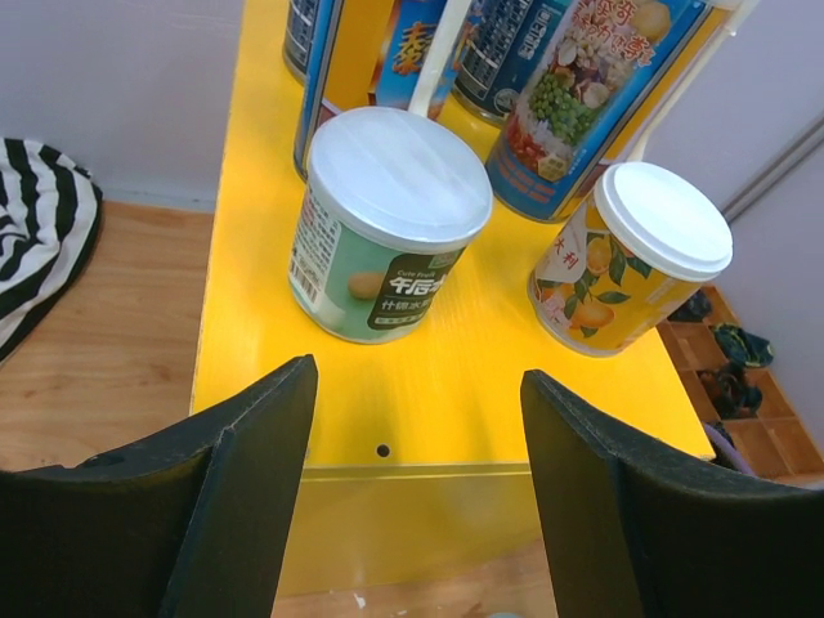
Question: Is the white-lidded can at 399,193 too broad to fit between fingers with a 10 cm opening? Yes or no?
Answer: No.

Question: Is the white-lidded can at 399,193 to the right of the yellow-orange can at 645,238 or to the left of it, in the image?
Answer: left

Question: In the robot's view, is the yellow-orange can at 645,238 narrower than 3.3 cm? Yes or no?
Answer: No.

